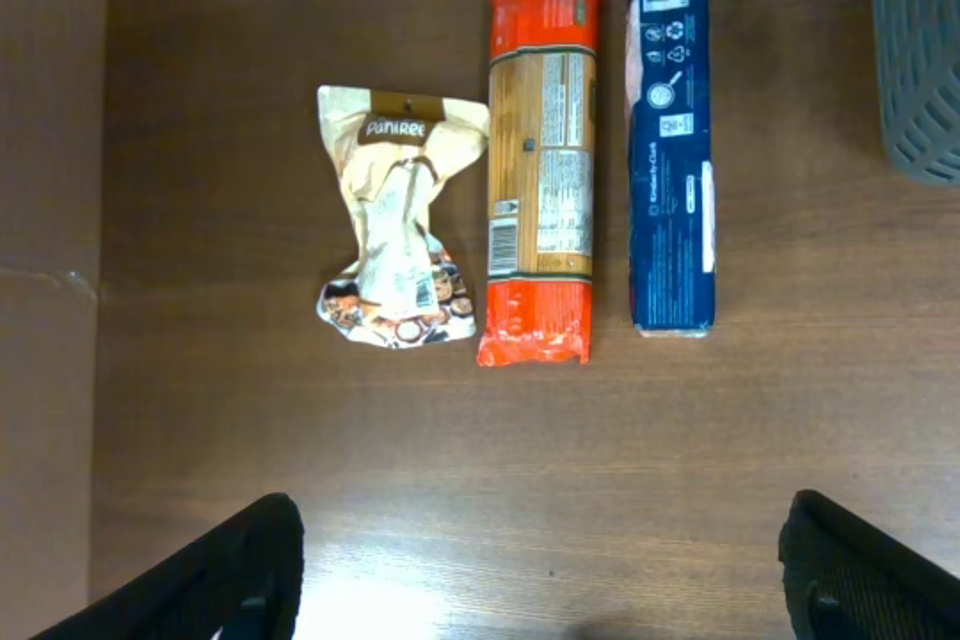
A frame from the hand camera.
Query: Horizontal centring check: should the blue box at pixel [667, 38] move left or right, with the camera held still?
[A] right [B] left
Result: B
Query: Which way across the photo must the blue box at pixel [667, 38] be dragged so that it reaches the beige snack bag at pixel [404, 139]? Pick right or left.
[A] right [B] left
Result: B
Query: Up or down: where is the blue box at pixel [667, 38] in the image relative to the beige snack bag at pixel [404, 139]?
[A] down [B] up
Result: B
